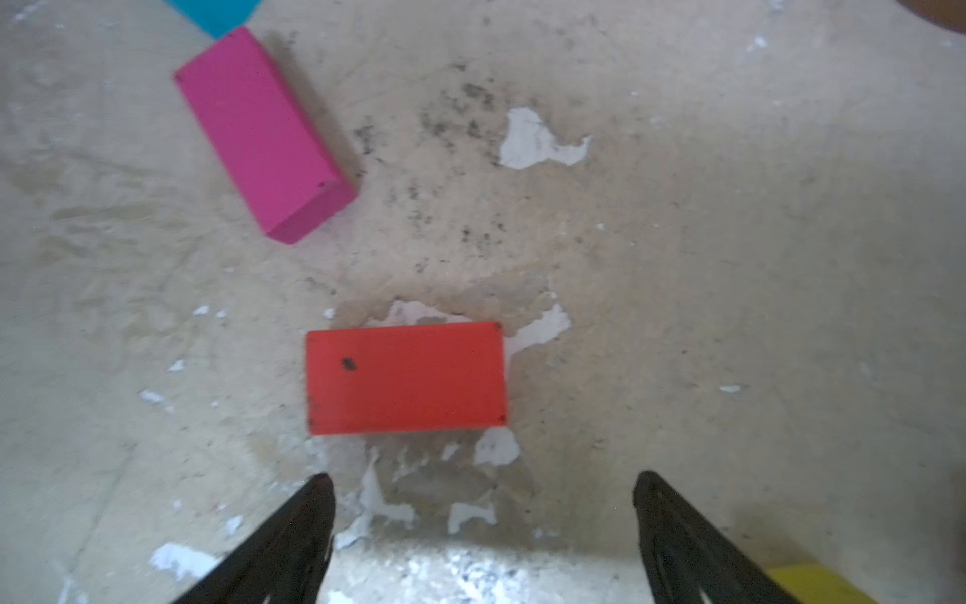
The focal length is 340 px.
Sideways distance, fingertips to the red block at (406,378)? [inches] Left by 0.8 in.
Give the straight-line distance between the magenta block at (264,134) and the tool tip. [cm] 12.0 cm.
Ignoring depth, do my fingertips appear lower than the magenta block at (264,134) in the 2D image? Yes.
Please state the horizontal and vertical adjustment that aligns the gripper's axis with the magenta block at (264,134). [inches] Left by 2.6 in / up by 3.3 in.
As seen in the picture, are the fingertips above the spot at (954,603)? Yes.
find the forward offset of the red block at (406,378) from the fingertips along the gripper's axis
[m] 0.019 m.
